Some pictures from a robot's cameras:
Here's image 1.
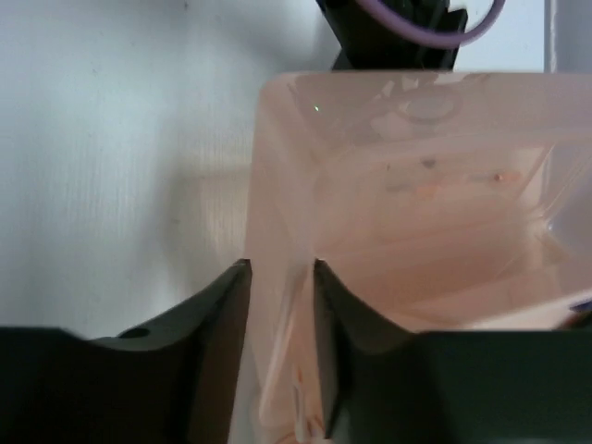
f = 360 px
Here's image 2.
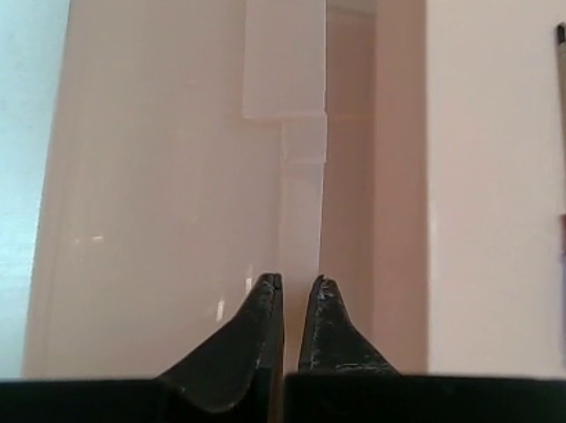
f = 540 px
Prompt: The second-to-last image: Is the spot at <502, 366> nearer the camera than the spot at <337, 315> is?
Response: yes

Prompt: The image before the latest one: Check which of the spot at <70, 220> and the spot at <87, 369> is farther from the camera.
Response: the spot at <70, 220>

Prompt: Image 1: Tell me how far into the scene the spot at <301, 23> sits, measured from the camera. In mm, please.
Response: 371 mm

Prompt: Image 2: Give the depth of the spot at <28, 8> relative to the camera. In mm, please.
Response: 401 mm

